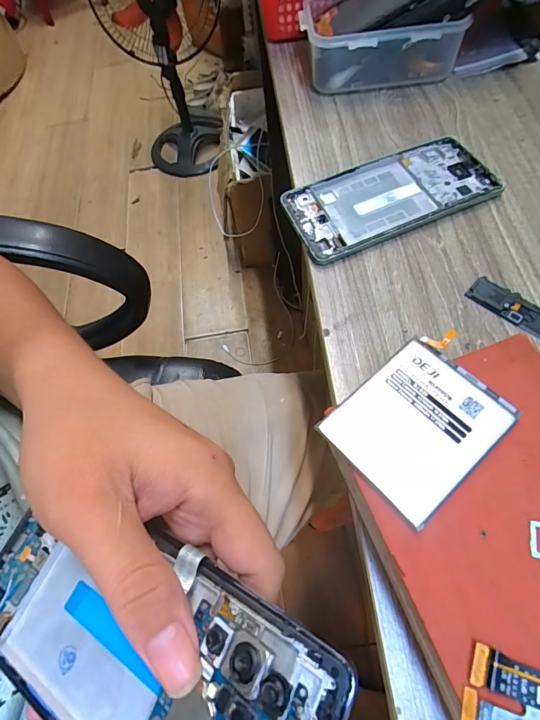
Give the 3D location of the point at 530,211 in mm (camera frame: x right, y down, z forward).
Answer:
(192, -110, 286)

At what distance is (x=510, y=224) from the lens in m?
0.28

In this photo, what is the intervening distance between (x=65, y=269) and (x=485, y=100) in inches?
17.68

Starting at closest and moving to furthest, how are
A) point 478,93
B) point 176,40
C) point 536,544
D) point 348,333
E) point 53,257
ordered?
point 536,544 < point 348,333 < point 478,93 < point 53,257 < point 176,40

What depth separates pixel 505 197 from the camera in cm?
29.1

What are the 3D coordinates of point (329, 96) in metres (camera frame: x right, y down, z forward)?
(0.056, -0.247, 0.362)

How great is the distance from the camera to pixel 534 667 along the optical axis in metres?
0.14

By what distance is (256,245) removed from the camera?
111.3 centimetres

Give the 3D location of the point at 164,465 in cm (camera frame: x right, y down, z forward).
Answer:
(-4.2, 4.2, 15.5)

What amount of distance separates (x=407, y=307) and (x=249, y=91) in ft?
3.73

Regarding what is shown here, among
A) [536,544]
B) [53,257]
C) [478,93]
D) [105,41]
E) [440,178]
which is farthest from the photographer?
[105,41]

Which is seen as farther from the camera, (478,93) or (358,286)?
(478,93)

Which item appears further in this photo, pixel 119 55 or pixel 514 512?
pixel 119 55

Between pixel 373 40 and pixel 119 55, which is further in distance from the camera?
pixel 119 55

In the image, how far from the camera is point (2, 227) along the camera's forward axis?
0.43 m

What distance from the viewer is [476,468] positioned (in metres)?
0.17

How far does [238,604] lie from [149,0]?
1.38 meters

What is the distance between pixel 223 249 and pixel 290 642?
47.18 inches

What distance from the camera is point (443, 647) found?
0.15 meters

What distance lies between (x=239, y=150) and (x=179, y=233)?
0.41 meters

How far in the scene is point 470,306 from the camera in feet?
0.84

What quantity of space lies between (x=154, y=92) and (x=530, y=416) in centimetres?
189.9

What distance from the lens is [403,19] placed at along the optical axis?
1.015 feet
